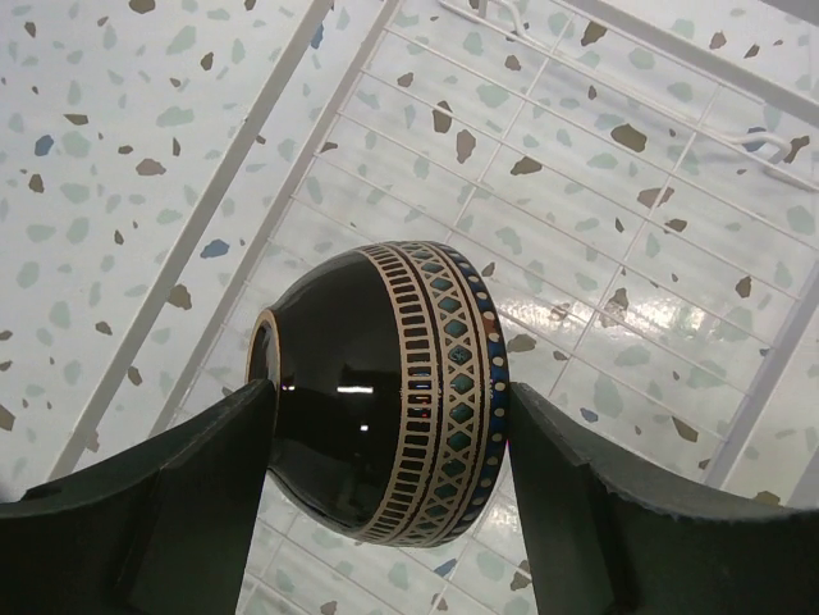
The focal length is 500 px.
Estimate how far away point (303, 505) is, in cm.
15.3
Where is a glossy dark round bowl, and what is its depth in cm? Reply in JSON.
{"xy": [379, 349], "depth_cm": 14.0}
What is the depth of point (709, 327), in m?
0.285
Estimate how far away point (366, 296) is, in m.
0.149
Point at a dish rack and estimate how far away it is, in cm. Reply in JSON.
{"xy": [632, 212], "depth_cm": 29.3}
